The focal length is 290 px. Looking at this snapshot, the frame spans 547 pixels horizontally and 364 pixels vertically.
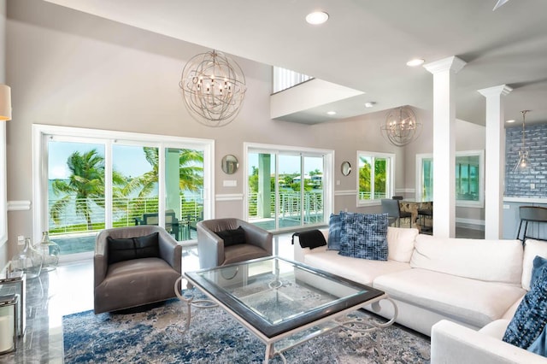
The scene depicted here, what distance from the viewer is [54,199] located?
4352mm

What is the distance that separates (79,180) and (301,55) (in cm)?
381

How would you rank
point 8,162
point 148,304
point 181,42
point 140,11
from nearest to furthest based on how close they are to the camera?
1. point 140,11
2. point 148,304
3. point 8,162
4. point 181,42

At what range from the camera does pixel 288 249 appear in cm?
524

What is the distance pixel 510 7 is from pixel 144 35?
16.2 ft

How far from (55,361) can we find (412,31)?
3.66 meters

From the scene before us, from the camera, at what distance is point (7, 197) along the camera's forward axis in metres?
3.88

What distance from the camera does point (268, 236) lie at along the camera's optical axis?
3699mm

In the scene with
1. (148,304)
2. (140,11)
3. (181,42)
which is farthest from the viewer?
(181,42)

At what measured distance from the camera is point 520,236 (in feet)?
19.9

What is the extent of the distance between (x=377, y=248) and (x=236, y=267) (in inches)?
58.6

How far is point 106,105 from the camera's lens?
4.57 m

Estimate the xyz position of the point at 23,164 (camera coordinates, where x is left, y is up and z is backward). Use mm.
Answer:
(3433, 241, -3996)

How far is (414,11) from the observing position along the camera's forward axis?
234 cm

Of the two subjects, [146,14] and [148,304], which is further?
[148,304]

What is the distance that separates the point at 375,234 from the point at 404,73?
6.89ft

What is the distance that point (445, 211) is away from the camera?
3.26 m

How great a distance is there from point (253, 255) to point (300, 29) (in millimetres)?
2486

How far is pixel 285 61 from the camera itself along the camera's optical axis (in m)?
3.37

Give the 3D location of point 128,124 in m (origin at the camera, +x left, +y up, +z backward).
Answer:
(2.38, 0.95, -4.79)

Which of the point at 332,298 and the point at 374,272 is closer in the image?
the point at 332,298

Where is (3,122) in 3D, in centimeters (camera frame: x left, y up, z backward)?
(326, 72, -352)

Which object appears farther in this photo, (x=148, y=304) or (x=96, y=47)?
(x=96, y=47)
